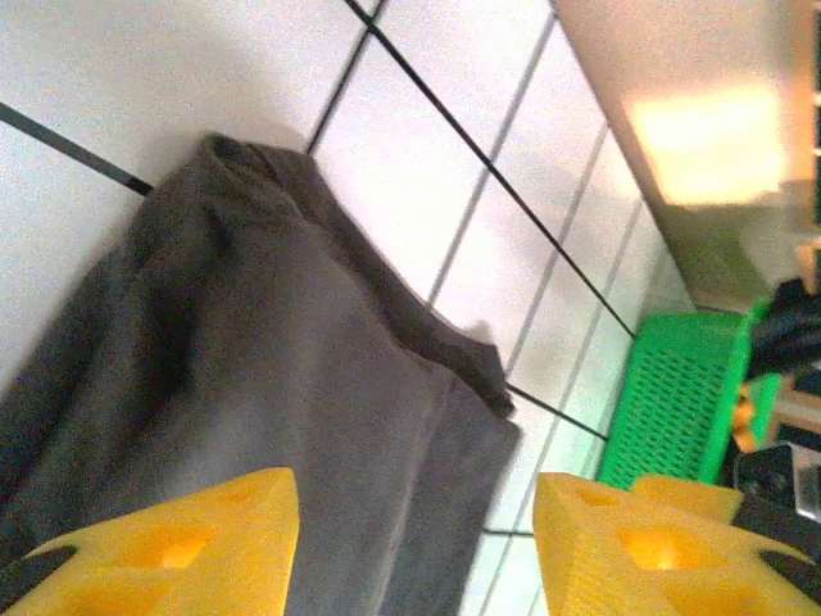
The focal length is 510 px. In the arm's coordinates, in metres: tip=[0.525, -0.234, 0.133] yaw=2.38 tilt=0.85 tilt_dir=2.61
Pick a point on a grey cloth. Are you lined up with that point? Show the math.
Grey cloth: at (257, 385)
Spot straight below the gripper: (168, 354)
Offset right in the picture ≈ 0.022 m
Offset up in the picture ≈ -0.013 m
Picture right, in the arm's axes = (cos(yaw), sin(yaw)) = (cos(2.38), sin(2.38)) = (-0.724, 0.690)
Picture up, in the arm's axes = (-sin(yaw), cos(yaw)) = (-0.690, -0.724)
Move = offset right * picture right + offset up * picture up = 0.022 * (-0.724, 0.690) + (-0.013) * (-0.690, -0.724) = (-0.007, 0.025) m
Goal = tip + move = (0.525, -0.234) + (-0.007, 0.025) = (0.518, -0.209) m
Length of the move = sqrt((-0.007)^2 + 0.025^2) = 0.026 m
Lined up (within 0.02 m)? 0.026 >= 0.02, so no
